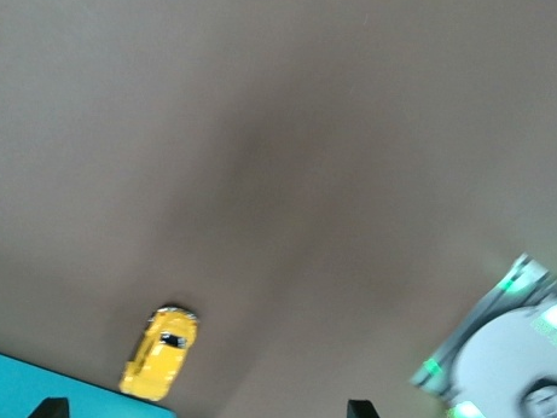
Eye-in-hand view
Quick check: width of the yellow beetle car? 1.8 inches.
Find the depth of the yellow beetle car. 17.8 inches.
